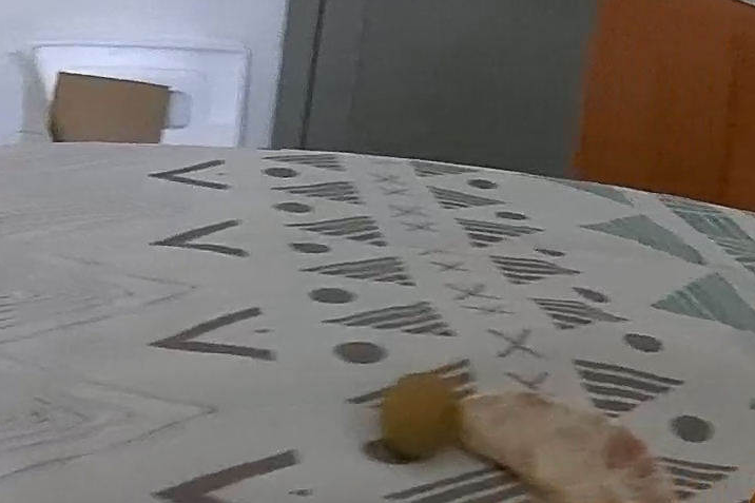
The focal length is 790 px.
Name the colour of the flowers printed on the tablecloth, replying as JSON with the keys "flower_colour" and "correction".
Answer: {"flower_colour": null, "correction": "The tablecloth has no flowers; it is printed with geometric shapes such as triangles, dots and crosses."}
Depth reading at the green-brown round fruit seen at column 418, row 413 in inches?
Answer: 9.6
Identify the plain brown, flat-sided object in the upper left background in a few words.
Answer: a piece of cardboard or cardboard box
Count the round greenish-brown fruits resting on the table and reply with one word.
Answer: One
